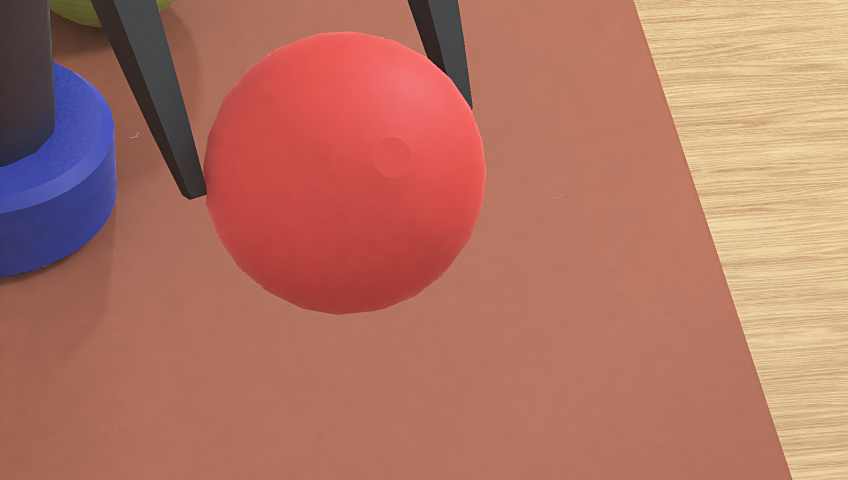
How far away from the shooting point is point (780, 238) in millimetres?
2248

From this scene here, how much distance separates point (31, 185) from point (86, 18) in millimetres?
128

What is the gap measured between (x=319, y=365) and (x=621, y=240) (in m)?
0.124

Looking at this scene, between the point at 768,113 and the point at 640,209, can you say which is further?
the point at 768,113

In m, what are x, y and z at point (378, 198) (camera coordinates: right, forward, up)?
(-0.011, 0.775, 0.010)

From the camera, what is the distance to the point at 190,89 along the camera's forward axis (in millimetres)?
1198

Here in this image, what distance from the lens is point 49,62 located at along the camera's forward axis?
1.099 metres

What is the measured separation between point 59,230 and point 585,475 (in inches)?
7.98

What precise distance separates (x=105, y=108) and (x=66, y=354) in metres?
0.098

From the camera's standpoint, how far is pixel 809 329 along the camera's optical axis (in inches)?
85.54

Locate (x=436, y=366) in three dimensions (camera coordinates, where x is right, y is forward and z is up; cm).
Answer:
(0.4, 108.0, -4.2)

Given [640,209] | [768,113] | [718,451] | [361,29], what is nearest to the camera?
[718,451]

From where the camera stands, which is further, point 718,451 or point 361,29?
point 361,29

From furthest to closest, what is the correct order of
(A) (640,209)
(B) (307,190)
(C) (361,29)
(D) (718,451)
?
1. (C) (361,29)
2. (A) (640,209)
3. (D) (718,451)
4. (B) (307,190)

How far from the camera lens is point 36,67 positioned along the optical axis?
1.091 m

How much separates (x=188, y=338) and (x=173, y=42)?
0.171 m

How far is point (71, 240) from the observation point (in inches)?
43.82

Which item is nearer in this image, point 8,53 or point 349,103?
point 349,103

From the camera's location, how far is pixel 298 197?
77.4cm

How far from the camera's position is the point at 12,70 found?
3.550 feet

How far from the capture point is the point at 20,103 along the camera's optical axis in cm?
109.2

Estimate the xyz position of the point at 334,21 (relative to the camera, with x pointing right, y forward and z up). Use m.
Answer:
(-0.034, 1.234, 0.083)

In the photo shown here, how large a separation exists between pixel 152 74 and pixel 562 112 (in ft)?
1.377
